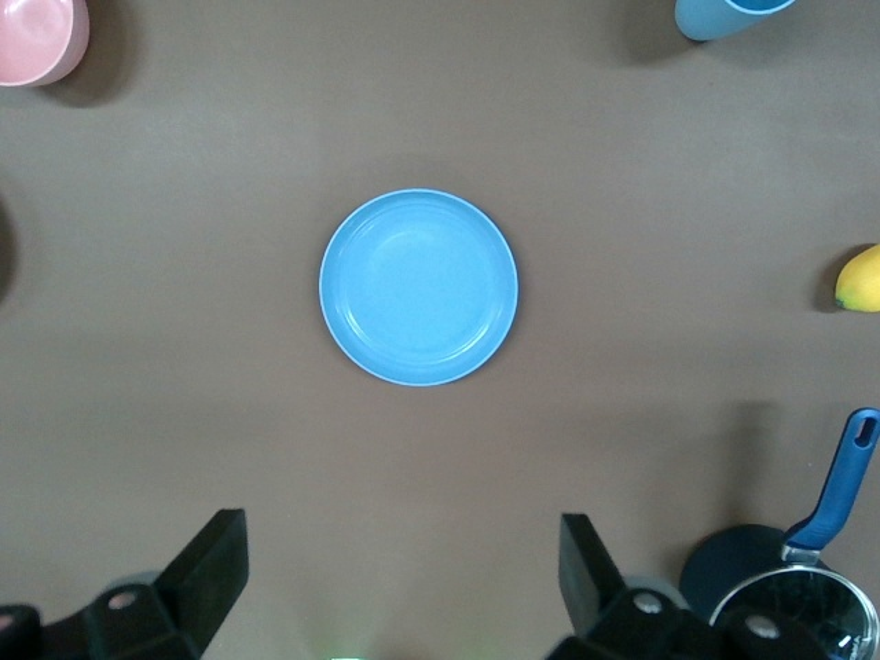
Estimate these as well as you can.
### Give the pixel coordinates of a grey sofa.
I can't spot any grey sofa.

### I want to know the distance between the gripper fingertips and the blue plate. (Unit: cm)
About 40 cm

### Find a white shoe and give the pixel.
I don't see any white shoe in this image.

